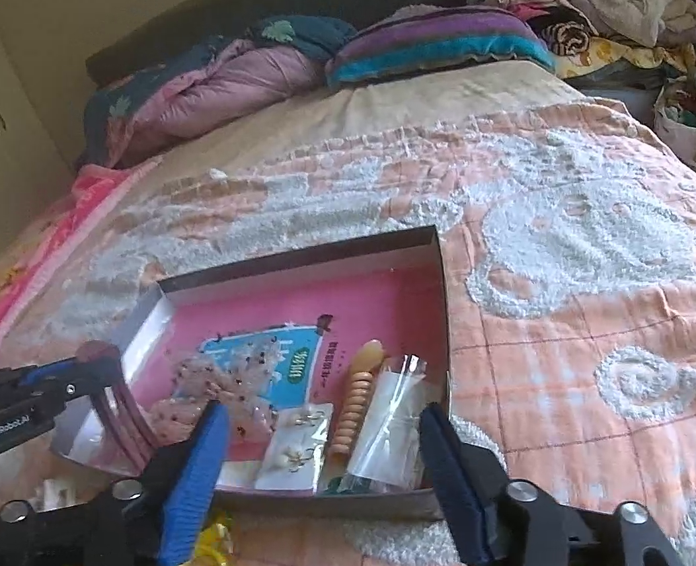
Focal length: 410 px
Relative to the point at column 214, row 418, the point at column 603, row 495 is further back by 5.0 cm.
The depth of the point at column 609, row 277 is 27.4 cm.
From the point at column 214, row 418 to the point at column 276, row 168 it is 59.2 cm.
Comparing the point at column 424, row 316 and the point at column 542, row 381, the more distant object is the point at column 424, row 316.
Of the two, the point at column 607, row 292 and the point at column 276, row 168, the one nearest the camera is the point at column 607, row 292.
